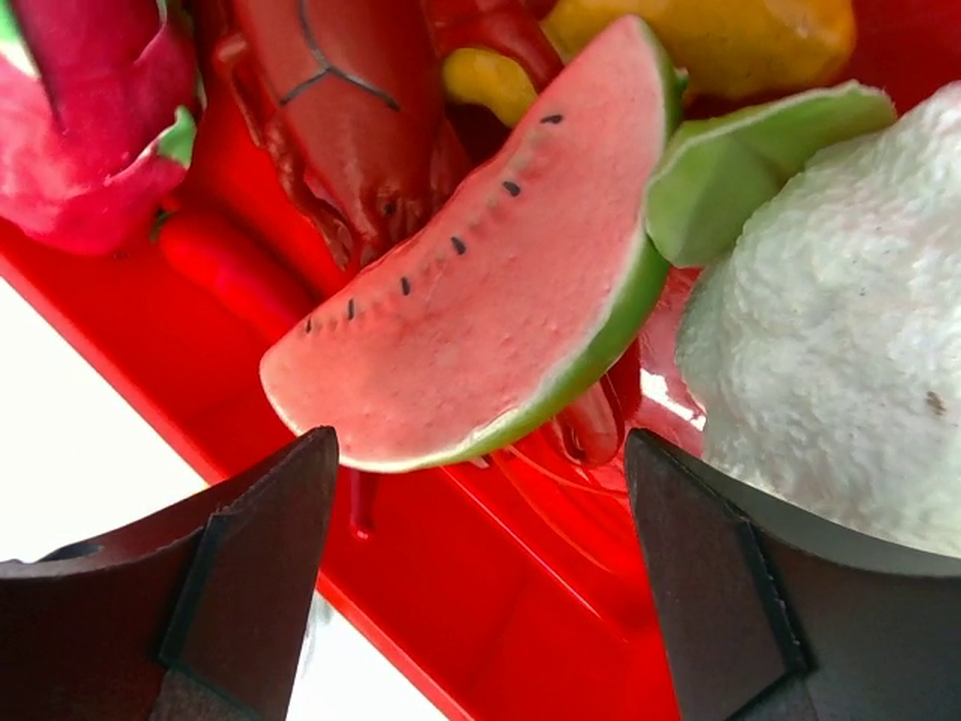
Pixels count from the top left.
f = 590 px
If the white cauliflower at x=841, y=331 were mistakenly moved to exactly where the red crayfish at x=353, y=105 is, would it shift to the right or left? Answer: left
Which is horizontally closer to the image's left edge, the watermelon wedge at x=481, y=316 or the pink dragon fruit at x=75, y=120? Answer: the pink dragon fruit
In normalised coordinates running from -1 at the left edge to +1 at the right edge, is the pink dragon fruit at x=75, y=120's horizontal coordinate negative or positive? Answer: negative
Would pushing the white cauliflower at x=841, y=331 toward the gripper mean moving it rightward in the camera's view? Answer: no
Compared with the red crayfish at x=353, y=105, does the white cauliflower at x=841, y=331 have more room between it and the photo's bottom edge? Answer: no
